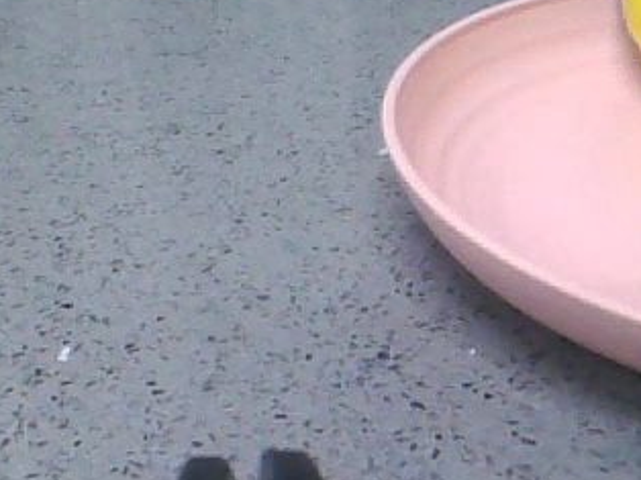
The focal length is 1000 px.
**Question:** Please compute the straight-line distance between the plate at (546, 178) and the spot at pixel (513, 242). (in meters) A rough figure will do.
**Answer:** 0.04 m

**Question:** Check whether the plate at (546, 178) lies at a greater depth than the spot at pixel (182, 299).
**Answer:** Yes

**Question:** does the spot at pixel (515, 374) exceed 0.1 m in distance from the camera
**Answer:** Yes

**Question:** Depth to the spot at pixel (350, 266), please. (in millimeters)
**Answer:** 244 mm

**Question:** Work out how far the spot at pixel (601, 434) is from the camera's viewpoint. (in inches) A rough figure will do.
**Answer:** 8 in

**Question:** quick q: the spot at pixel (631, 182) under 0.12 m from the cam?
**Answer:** No

